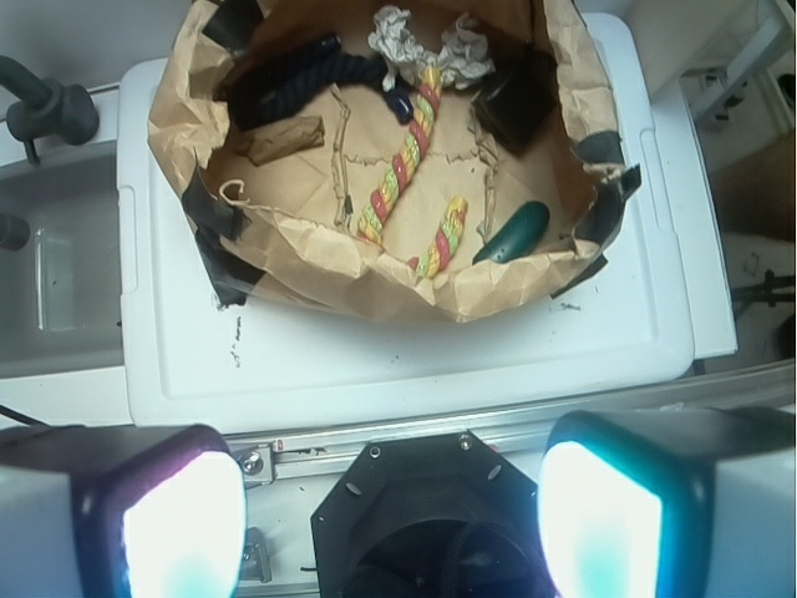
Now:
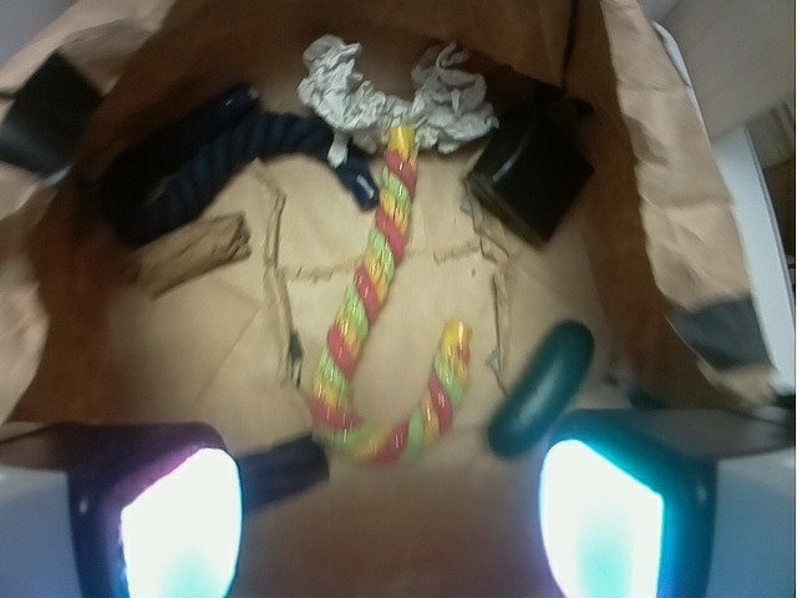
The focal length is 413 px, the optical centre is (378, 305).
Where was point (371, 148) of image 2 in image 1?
[411, 81]
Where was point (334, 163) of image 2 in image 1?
[386, 88]
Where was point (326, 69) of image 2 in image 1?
[388, 23]
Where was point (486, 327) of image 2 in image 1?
[478, 204]
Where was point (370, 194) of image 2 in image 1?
[407, 111]
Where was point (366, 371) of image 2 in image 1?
[393, 225]
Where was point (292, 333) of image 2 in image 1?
[347, 194]
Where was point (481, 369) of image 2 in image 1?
[472, 231]
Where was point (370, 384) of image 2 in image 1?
[395, 233]
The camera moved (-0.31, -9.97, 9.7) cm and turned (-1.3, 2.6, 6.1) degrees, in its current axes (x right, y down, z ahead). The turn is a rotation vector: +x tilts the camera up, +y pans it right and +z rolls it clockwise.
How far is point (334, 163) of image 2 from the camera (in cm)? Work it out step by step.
In image 1: (386, 88)
Lens distortion: small
Without the rotation = (386, 88) rotated by (1.3, -2.6, -6.1) degrees = (343, 77)
Disparity in y = 77 − 163 = -86 px
Pixels from centre = 77 − 305 = -228 px
Depth = (focal length × move down − pixels from centre × move ahead) / disparity = (413 × (-9.97) − (-228) × 9.7) / (-86) = (-4117.61 − (-2211.6)) / (-86) = -1906.01 / (-86) = 22.2 cm
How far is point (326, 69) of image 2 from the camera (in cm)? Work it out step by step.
In image 1: (388, 23)
Lens distortion: too large to triangulate
Depth by eye ≈ 19.8 cm
